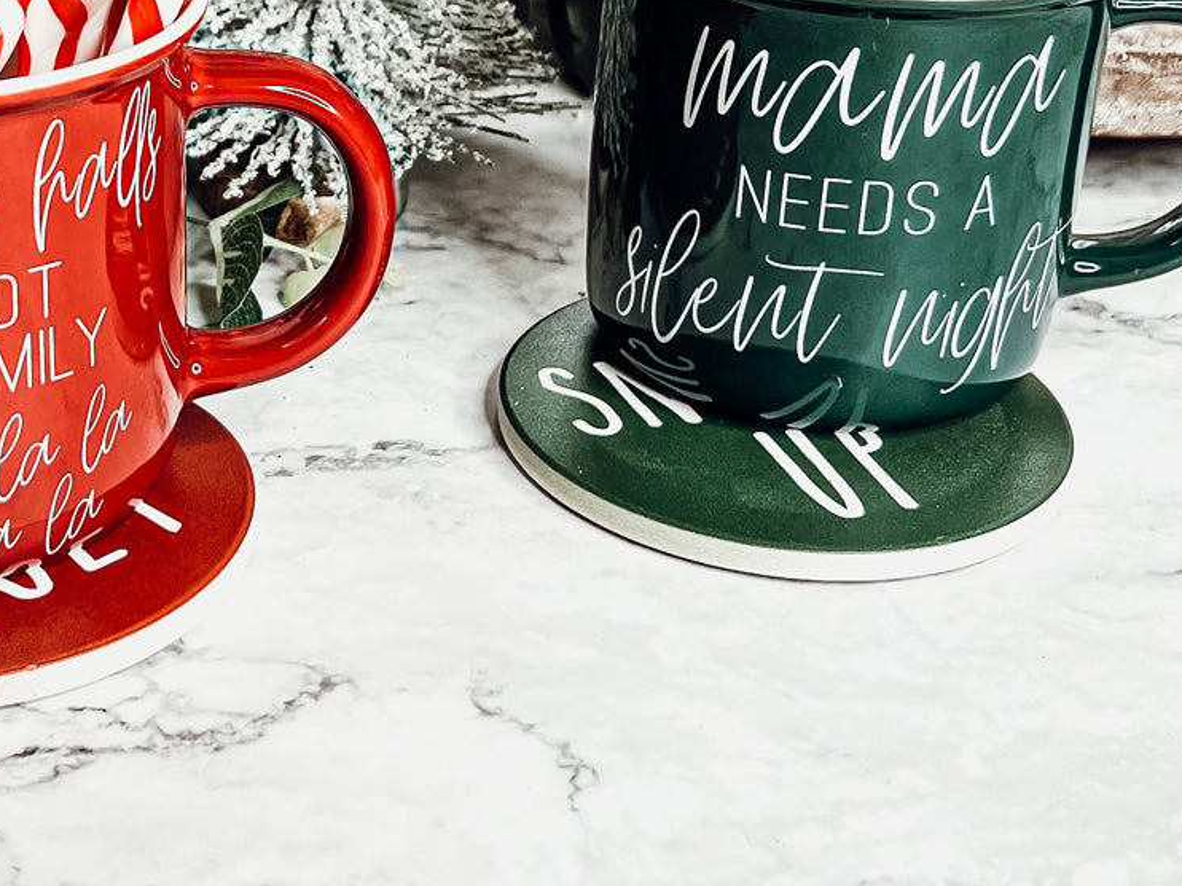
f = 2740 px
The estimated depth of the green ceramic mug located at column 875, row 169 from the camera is 0.478 m.
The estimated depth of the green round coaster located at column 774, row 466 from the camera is 0.498 m.
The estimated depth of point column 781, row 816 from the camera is 0.428 m.
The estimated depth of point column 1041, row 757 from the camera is 0.439 m.
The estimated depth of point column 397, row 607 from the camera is 0.471 m.
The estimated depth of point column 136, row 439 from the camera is 0.465 m.
